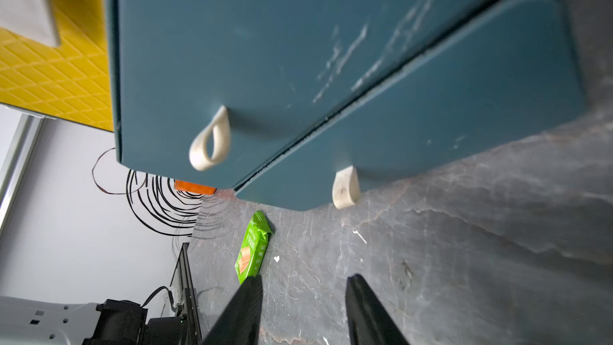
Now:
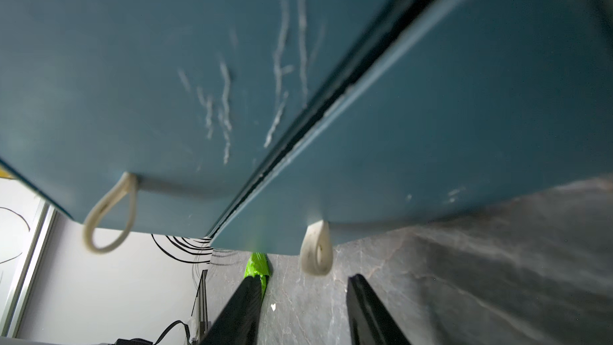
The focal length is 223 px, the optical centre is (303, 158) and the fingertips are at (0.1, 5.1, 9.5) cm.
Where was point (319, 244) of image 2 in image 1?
[353, 184]
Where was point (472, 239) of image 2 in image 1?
[462, 180]
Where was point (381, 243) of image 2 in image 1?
[388, 192]
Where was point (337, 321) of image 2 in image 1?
[346, 256]
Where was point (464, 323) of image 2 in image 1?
[453, 236]
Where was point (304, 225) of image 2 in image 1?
[337, 173]
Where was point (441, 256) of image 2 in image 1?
[437, 194]
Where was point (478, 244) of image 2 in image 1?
[466, 183]
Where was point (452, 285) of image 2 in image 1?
[445, 212]
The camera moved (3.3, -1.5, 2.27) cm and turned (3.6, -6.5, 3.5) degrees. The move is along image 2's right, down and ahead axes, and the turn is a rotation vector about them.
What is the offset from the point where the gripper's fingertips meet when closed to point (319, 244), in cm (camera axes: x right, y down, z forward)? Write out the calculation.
Same point in image 1: (353, 184)
Lens distortion: small
Without the rotation = (353, 184) rotated by (-3.6, 6.5, -3.5) degrees = (383, 195)
Shift in x = 383 - 319 = 64 px
Pixels from centre = 383 - 303 = 80 px
Depth = (focal length × move right - pixels from centre × move ahead) / shift = (223 × 3.3 - 80 × 2.27) / 64 = (735.9 - 181.6) / 64 = 554.3 / 64 = 8.7 cm
Right of the camera ≈ 0.6 cm
Down from the camera ≈ 3.1 cm
From the fingertips = (right, down, depth) - fingertips = (0.6, 3.1, 8.7) - (0.1, 5.1, 9.5) = (0.5, -2.0, -0.8) cm
Between the fingers? no
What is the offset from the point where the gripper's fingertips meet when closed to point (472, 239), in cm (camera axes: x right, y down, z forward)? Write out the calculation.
Same point in image 1: (462, 180)
Lens distortion: small, but non-square pixels can throw off triangulation
Depth ≈ 7.8 cm
Right of the camera ≈ 6.0 cm
Down from the camera ≈ 2.6 cm
From the fingertips = (right, down, depth) - fingertips = (6.0, 2.6, 7.8) - (0.1, 5.1, 9.5) = (5.9, -2.5, -1.7) cm
Between the fingers? no
